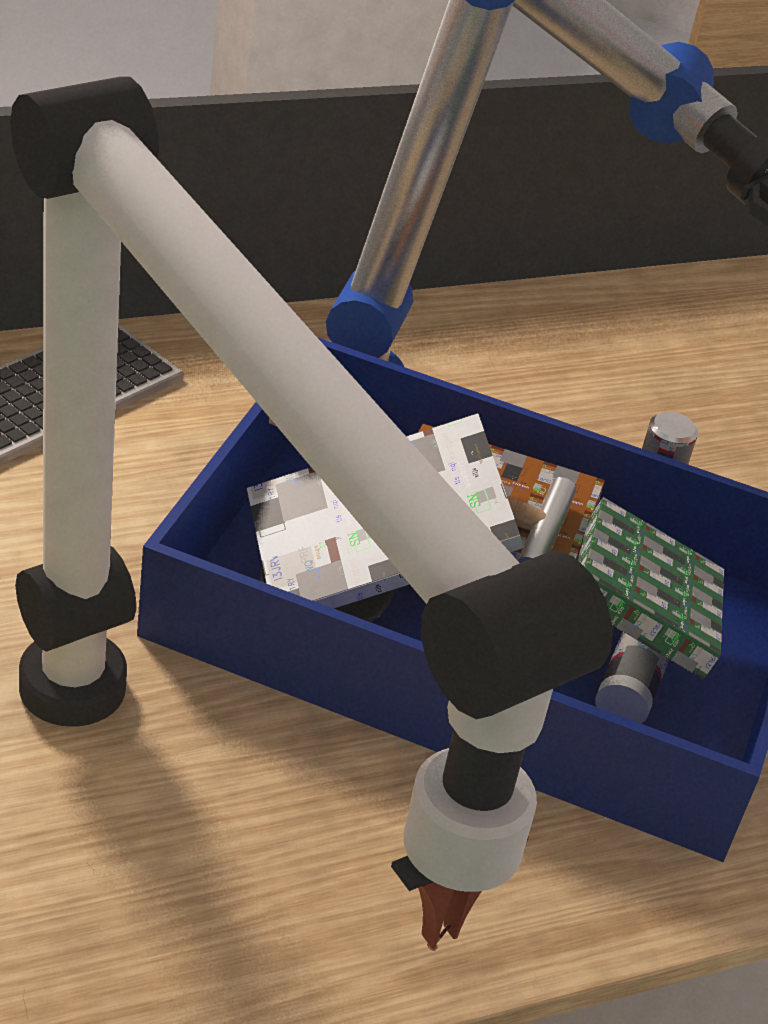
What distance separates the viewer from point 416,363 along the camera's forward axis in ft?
7.018

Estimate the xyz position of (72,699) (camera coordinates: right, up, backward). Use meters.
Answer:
(-0.285, -0.171, -1.607)

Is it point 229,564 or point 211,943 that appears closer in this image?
point 211,943

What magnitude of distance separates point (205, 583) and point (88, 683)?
14.2 centimetres

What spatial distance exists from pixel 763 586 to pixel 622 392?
35.6 cm

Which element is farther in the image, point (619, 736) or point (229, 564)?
point (229, 564)

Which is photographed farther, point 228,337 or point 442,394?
point 442,394

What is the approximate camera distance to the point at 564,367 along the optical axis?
2176 millimetres

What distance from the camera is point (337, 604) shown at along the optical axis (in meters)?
1.707

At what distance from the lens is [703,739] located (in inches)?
67.92

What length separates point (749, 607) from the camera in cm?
188.2

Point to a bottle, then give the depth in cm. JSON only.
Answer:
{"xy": [631, 680], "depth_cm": 169.7}

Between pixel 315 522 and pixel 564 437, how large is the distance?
1.003 ft

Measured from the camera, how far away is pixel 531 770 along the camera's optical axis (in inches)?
64.41

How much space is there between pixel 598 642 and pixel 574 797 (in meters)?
0.656

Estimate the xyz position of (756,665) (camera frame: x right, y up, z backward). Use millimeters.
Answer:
(384, -158, -1815)

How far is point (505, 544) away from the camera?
169.2cm

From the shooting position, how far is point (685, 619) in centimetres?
162.1
